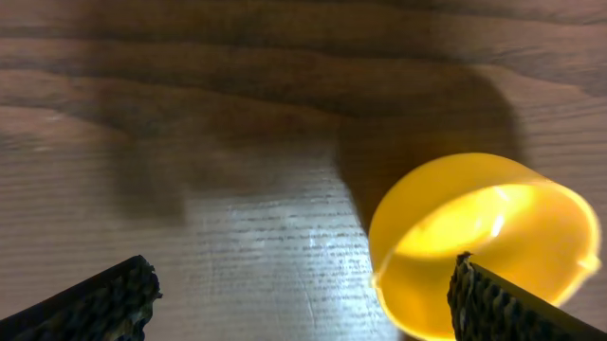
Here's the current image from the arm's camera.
Query: Determine if the yellow scoop is positioned left of the end effector. (yes/no)
Result: no
Query: If I want the jaws centered on the yellow scoop vertically in the wrist view, how far up or down do I go?
Result: up 0.2 inches
Query: Distance the end effector must still advance to draw level with the yellow scoop?
Result: roughly 1.1 inches
